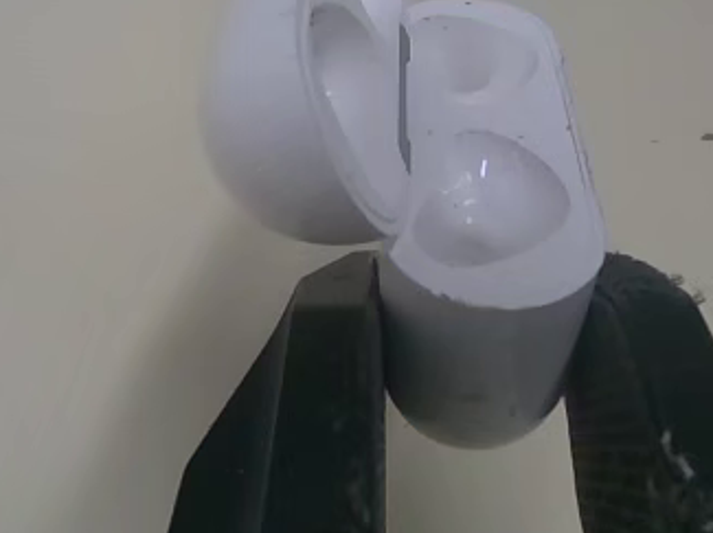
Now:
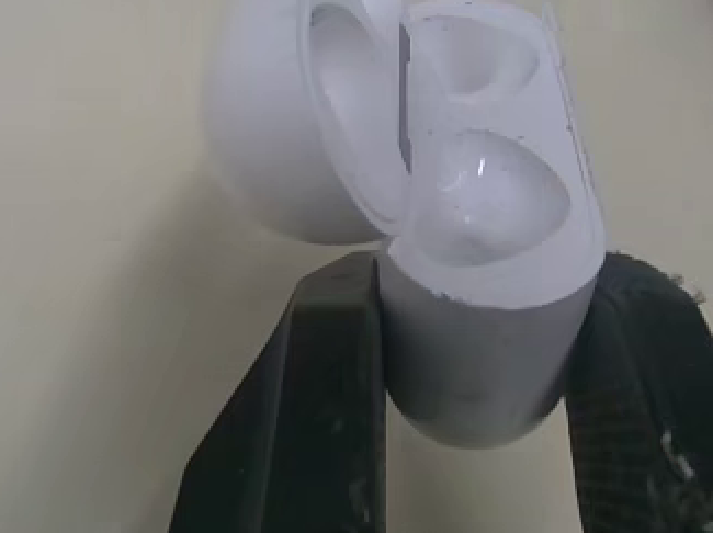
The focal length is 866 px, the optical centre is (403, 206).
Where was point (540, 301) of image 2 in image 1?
moved
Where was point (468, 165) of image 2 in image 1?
moved
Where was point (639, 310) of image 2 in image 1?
on the gripper
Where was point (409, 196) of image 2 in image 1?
moved
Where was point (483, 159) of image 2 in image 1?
moved
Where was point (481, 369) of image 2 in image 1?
on the gripper
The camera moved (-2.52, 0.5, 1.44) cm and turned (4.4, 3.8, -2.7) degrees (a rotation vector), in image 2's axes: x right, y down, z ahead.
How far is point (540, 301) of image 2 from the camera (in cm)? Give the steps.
In image 1: it moved, so can't triangulate
Depth ≈ 7.4 cm
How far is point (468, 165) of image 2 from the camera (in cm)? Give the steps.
In image 1: it moved, so can't triangulate
Depth ≈ 8.3 cm
